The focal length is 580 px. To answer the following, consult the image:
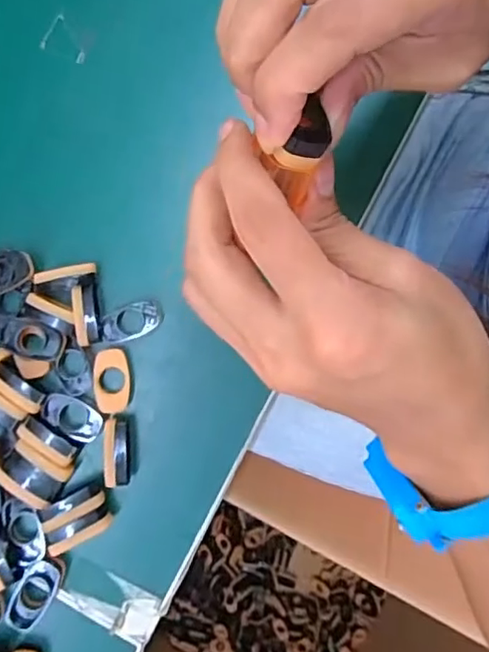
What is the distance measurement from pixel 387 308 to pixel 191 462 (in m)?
0.194

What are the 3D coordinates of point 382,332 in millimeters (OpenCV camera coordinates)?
(41, 0, 174)

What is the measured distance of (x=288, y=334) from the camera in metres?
0.183

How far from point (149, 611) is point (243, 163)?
25.9cm

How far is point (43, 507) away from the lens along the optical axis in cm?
32.0

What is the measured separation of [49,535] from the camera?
1.048 ft

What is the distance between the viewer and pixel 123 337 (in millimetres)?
325

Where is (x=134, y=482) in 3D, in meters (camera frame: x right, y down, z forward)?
(-0.059, 0.079, 0.340)

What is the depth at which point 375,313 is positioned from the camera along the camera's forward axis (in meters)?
0.174

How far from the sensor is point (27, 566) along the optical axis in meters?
0.328

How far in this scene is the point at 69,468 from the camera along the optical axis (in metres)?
0.321

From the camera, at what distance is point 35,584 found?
1.094 ft

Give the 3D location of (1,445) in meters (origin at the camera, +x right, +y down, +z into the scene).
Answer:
(-0.126, 0.057, 0.324)

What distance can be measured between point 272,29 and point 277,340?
9.2 centimetres

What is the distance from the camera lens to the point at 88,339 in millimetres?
318

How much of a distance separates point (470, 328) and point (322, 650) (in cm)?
96.9

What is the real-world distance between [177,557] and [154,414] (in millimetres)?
73

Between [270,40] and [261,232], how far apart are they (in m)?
0.054
